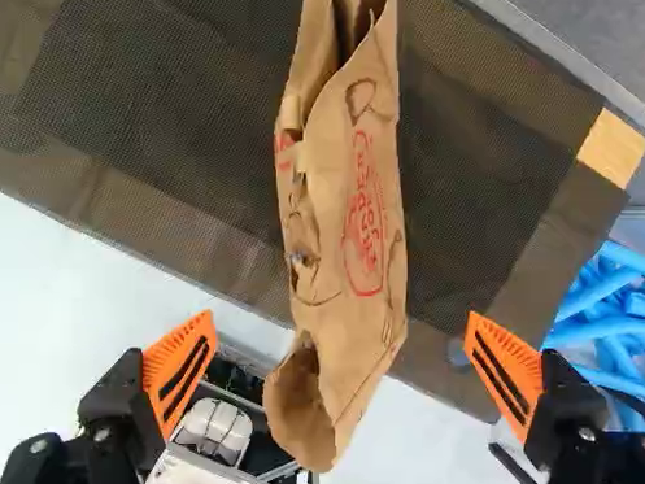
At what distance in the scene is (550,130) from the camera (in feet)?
1.726

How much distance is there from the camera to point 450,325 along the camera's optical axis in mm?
559

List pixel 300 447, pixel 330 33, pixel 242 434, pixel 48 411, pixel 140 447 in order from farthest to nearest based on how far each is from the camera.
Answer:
pixel 48 411 > pixel 242 434 > pixel 300 447 > pixel 330 33 > pixel 140 447

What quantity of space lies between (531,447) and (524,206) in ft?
1.756

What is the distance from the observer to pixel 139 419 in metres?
0.113

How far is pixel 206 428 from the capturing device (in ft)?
2.383

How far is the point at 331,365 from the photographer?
24.9 cm

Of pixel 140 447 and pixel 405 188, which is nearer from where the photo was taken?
pixel 140 447

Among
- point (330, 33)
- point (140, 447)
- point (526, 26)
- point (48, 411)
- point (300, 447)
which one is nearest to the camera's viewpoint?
point (140, 447)

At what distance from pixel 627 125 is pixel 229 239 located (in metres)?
0.750

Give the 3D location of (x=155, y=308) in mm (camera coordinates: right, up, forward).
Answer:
(-631, -253, 1195)

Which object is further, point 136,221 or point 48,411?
point 48,411

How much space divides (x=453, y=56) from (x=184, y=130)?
0.456m

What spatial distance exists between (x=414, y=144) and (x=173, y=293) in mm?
1048

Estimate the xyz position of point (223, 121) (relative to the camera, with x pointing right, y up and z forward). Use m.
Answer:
(-0.157, 0.193, 0.514)

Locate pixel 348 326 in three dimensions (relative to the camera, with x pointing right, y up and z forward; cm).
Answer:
(2.4, -7.8, 28.0)

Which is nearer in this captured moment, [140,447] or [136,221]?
[140,447]

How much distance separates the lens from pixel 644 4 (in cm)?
37.2

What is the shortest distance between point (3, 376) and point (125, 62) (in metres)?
1.376

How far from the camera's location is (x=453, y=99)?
0.517 meters

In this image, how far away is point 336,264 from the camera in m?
0.251

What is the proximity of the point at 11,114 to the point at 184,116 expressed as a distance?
26.9 cm

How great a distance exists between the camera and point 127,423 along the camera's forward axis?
11.1 cm
